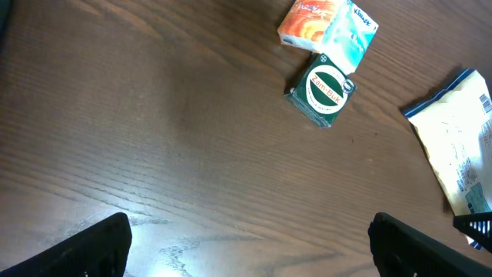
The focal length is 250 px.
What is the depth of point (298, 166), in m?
0.304
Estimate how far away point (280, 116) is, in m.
0.297
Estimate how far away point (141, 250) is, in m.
0.258
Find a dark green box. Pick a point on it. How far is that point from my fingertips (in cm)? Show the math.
Where the fingertips would meet: pixel (245, 227), depth ≈ 9.5 cm
Dark green box: pixel (320, 95), depth ≈ 28.5 cm
Forward = object depth - fingertip depth = 28.5 - 9.5 = 19.0 cm
Right of the fingertips ≈ 8.3 cm
Down from the fingertips ≈ -8.4 cm
Total distance = sqrt(forward^2 + right^2 + down^2) = sqrt(19.0^2 + 8.3^2 + (-8.4)^2) = 22.4 cm
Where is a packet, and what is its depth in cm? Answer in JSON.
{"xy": [450, 118], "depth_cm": 34.8}
